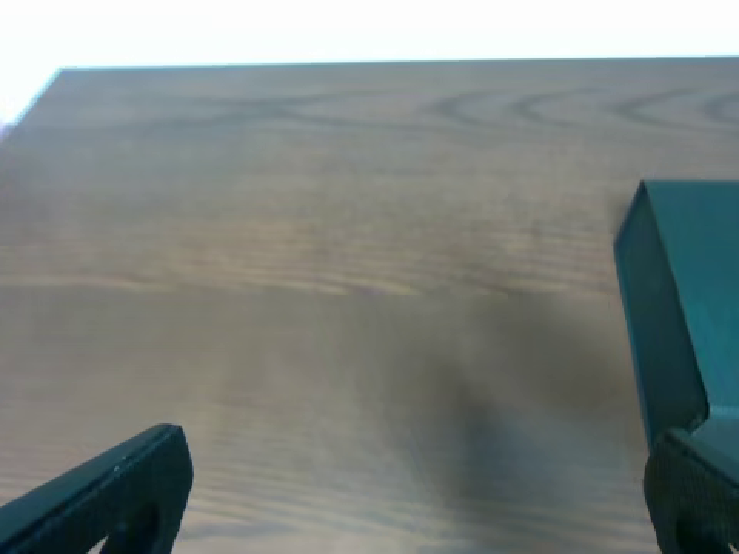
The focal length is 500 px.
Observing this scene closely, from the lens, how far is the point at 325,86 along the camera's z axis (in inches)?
23.79

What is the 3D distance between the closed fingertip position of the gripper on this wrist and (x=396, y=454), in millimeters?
261

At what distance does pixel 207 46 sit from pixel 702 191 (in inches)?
23.26

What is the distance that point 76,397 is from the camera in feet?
1.31

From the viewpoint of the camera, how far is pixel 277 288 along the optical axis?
1.431ft

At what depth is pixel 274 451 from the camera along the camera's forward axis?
0.35m

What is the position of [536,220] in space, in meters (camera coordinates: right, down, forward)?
(0.152, -0.051, 0.443)

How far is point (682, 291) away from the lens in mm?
284

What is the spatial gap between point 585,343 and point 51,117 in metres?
0.65

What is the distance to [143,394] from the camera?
394mm

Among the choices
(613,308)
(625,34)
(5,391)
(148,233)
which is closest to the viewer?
(613,308)

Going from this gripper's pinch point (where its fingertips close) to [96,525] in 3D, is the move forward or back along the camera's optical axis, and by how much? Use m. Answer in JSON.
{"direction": "back", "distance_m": 0.021}

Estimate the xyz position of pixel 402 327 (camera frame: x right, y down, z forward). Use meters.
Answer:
(0.027, 0.040, 0.398)

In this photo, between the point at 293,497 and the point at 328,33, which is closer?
the point at 293,497

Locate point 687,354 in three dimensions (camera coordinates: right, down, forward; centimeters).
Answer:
(18.2, 4.5, 27.0)

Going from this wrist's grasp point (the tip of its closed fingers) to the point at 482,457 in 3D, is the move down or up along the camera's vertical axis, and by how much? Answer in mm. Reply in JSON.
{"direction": "down", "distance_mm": 88}

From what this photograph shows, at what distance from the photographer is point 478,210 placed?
460mm

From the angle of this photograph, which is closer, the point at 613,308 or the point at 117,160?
the point at 613,308

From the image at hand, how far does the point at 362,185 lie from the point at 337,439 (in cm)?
25.1

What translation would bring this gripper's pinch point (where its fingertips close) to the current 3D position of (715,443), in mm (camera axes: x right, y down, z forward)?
(196, 65, 180)

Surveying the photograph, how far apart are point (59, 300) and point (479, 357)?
36.6 centimetres

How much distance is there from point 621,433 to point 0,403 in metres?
0.46

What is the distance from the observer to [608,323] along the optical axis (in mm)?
374

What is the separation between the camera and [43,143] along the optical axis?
60.2 centimetres

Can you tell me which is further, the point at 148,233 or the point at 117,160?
the point at 117,160

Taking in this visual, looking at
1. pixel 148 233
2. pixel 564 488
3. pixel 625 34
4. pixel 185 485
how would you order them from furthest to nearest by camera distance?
1. pixel 625 34
2. pixel 148 233
3. pixel 564 488
4. pixel 185 485

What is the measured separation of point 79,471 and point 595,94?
1.950 ft
